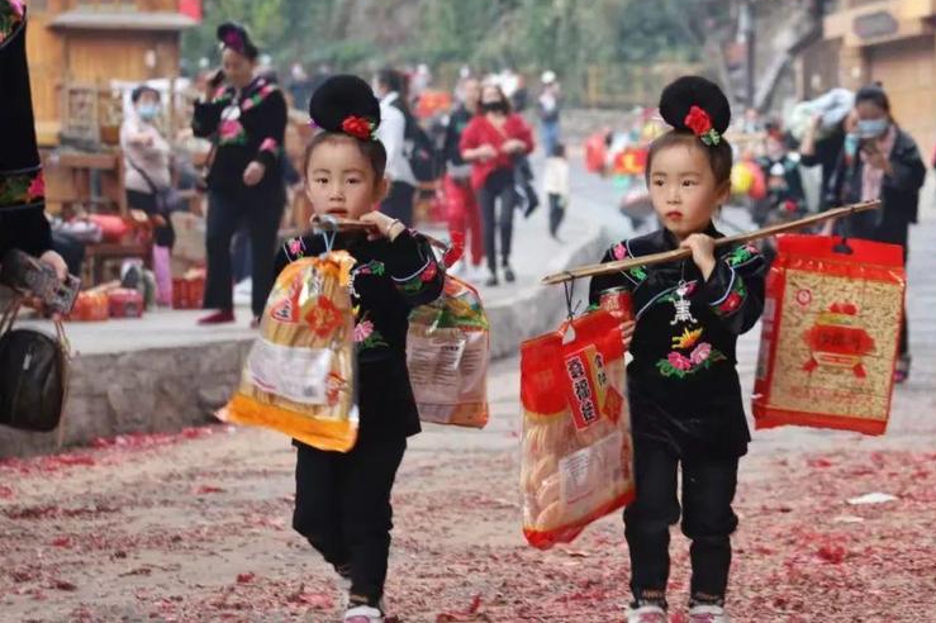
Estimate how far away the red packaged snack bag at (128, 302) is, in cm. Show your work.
Endpoints: (108, 302), (144, 302)
Actual size ≈ 23.4 cm
Apparent size = 144 - 108 = 36 px
Focal length ≈ 2130 px
Distance from the camera = focal length × actual size / apparent size = 2130 × 23.4 / 36 = 1384.5 cm
